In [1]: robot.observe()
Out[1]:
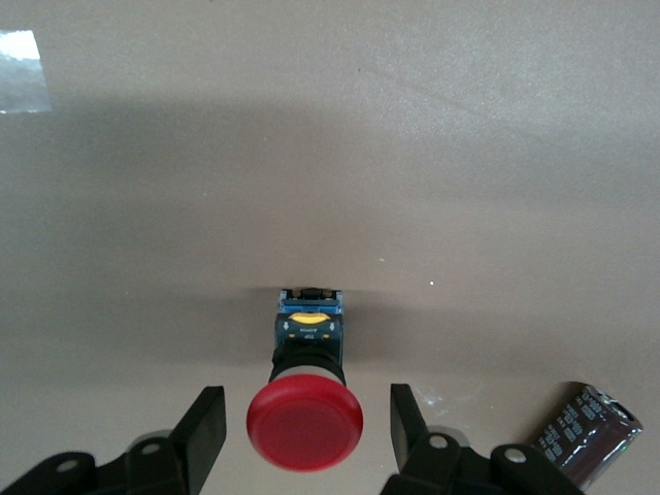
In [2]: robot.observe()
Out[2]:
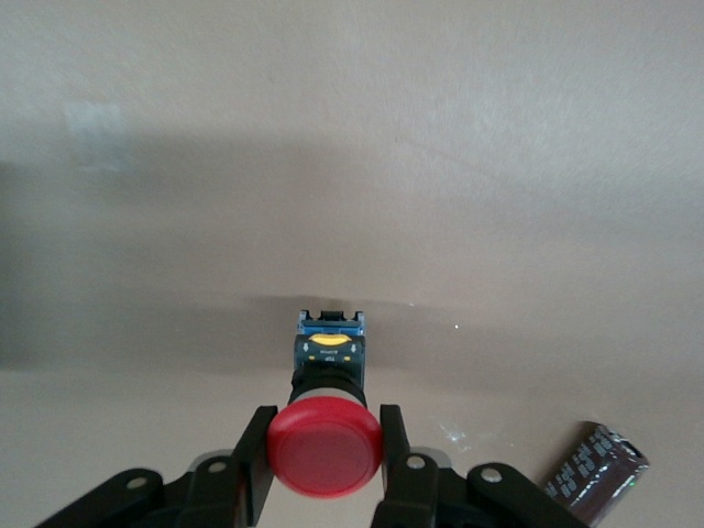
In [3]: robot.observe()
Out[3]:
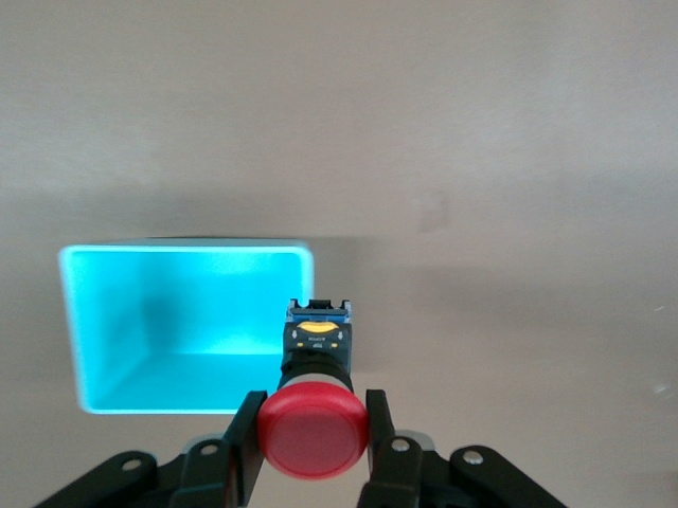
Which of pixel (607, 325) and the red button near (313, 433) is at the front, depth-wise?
the red button near (313, 433)
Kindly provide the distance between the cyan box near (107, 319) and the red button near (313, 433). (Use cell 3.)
20.4 cm
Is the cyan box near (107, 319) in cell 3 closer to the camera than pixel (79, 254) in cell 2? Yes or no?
no
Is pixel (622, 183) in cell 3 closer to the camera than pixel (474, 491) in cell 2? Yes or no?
no
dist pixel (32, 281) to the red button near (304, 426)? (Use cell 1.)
15.5 cm
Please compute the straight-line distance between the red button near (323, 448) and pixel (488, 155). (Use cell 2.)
15.1 cm
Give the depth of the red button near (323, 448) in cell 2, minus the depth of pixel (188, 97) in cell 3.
-15.4 cm
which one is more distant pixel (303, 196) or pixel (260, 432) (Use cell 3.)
pixel (303, 196)
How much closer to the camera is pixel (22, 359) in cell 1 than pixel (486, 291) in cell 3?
11.3 cm
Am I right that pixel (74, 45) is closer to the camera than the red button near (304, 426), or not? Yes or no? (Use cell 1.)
no
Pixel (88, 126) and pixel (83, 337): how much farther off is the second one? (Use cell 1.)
3.3 cm
